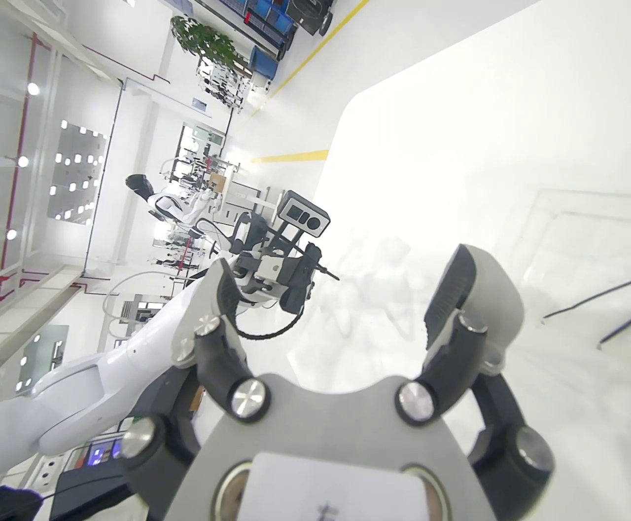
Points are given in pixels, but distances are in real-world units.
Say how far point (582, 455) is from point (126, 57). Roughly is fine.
7.0 meters
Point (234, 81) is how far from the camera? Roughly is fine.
4.8 meters
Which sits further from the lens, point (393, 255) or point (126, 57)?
Point (126, 57)
